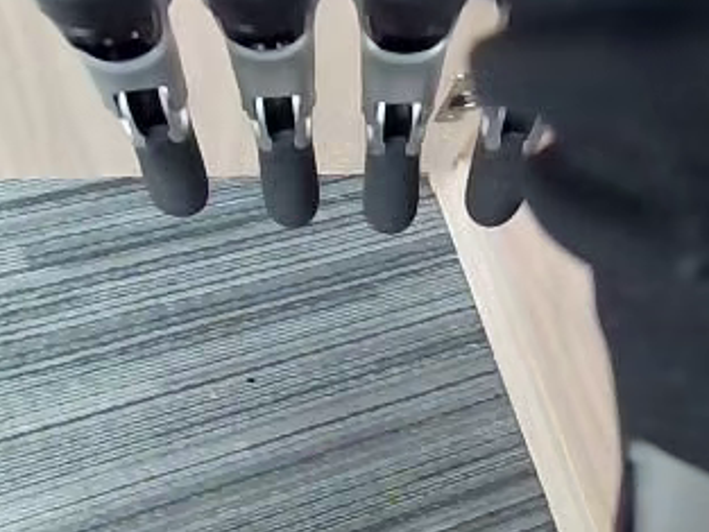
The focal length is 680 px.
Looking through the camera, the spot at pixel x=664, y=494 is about 5.6 cm away.
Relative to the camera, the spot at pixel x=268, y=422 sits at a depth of 56.3 cm.
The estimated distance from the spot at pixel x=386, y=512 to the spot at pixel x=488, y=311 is 20.0 cm.
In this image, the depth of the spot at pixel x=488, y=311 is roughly 61.4 cm.
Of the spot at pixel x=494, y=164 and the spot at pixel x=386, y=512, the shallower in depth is the spot at pixel x=494, y=164.
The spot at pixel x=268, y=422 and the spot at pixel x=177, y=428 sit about 7.3 cm from each other.
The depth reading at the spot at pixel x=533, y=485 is 58.7 cm.
